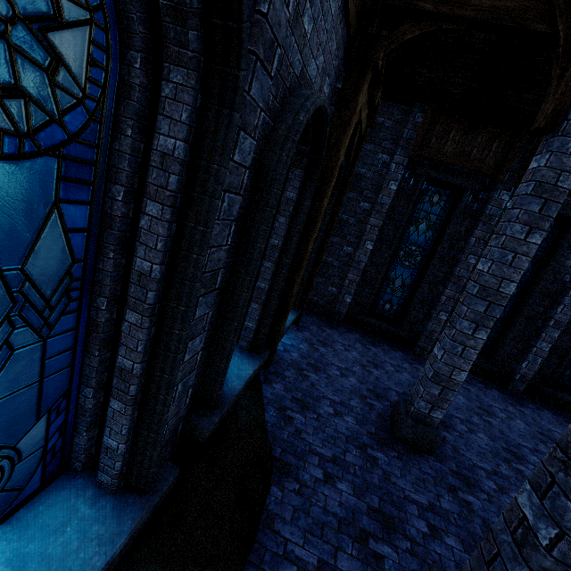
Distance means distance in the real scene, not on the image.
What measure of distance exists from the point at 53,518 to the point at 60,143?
2706 millimetres

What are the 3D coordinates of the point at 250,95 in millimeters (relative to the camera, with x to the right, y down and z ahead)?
(-270, -1453, 2188)

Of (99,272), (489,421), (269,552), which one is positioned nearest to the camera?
(99,272)

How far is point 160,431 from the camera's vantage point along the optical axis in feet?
7.83

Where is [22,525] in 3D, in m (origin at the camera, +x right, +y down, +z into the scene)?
(-1.93, 1.76, 2.09)

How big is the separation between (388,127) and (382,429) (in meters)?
8.28

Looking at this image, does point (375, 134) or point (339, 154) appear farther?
point (375, 134)

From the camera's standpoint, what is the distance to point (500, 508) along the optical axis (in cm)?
456

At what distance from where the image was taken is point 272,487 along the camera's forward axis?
371 centimetres

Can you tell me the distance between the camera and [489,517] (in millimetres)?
4320

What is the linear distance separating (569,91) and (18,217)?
20.3 feet

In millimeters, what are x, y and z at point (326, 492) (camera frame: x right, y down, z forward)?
(550, 2813, 3871)

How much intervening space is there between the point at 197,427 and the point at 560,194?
5832 mm

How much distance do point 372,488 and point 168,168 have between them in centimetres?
483

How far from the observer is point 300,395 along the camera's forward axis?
567 centimetres

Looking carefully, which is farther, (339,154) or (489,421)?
(489,421)

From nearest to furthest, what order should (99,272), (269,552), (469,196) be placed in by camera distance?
(99,272) < (269,552) < (469,196)

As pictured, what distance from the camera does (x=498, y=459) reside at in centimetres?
574

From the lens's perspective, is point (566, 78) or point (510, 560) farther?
point (566, 78)

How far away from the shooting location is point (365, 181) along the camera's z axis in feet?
29.8

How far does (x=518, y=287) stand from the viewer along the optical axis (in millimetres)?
8945

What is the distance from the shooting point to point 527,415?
802 cm

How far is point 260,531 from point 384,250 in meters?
8.29
